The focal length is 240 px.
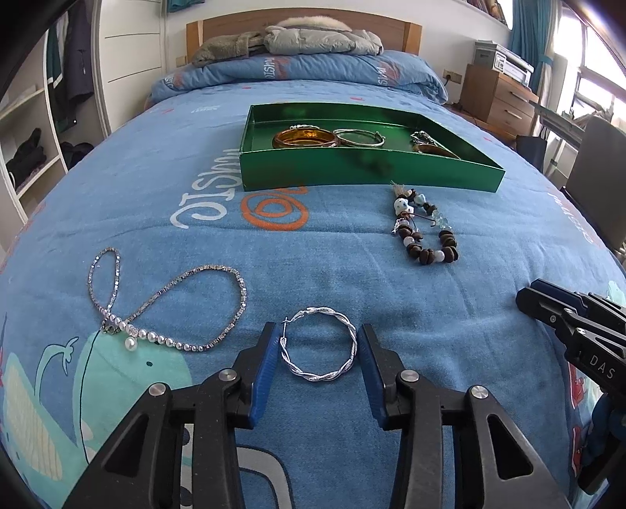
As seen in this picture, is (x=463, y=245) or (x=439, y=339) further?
(x=463, y=245)

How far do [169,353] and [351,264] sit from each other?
4.55 inches

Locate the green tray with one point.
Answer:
(364, 168)

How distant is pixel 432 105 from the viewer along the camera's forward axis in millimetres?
760

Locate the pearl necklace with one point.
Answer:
[172, 309]

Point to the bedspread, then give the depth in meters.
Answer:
(352, 255), 0.149 meters

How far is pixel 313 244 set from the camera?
6.03 inches

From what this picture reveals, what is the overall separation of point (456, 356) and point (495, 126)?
1854 millimetres

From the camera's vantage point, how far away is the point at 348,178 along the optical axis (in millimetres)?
198

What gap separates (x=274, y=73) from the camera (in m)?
0.842

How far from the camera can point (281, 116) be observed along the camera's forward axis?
324mm

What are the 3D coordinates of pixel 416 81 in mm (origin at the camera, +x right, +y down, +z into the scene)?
(508, -957, 896)

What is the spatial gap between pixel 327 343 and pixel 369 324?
0.023 meters

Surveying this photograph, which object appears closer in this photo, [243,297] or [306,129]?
[243,297]

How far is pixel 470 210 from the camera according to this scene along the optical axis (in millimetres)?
195

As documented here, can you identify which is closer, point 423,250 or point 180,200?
point 423,250

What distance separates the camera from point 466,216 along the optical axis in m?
0.186

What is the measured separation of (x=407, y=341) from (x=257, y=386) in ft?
0.258

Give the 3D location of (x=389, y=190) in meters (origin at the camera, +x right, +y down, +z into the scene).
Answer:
(0.064, -0.068, 0.201)

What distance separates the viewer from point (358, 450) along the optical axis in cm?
8.3

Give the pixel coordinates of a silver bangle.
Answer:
(360,138)

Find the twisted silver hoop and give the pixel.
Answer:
(319, 345)
